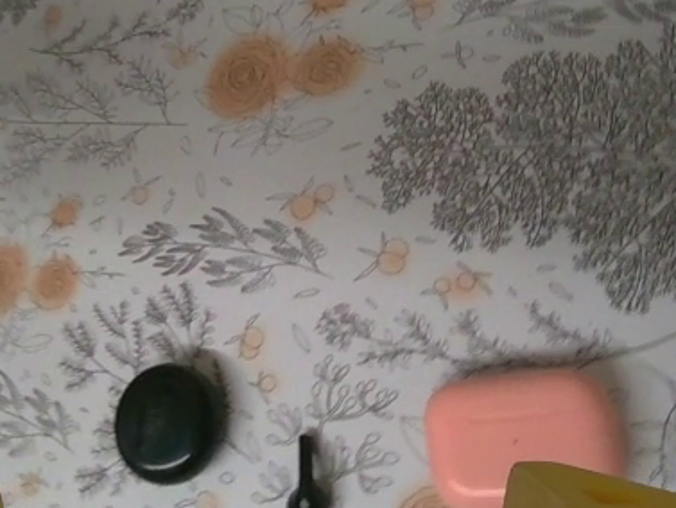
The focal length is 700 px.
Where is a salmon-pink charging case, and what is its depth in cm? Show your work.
Pixel: (524, 415)
Edges: (431, 462), (612, 405)
Size in pixels = sqrt((612 - 431)**2 + (462 - 405)**2) = 190 px
True size ~ 5.9 cm
Distance = focal length * true size / size in pixels = 700 * 5.9 / 190 = 21.7 cm
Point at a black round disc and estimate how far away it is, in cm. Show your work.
Pixel: (165, 424)
Edges: (168, 365), (168, 483)
Size in pixels = 483 - 365 = 118 px
True size ~ 4.7 cm
Distance = focal length * true size / size in pixels = 700 * 4.7 / 118 = 27.9 cm
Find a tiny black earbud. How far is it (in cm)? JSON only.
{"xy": [309, 499], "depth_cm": 25.6}
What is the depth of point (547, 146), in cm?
26.5
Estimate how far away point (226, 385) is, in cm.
29.8
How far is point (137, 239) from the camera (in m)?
0.344
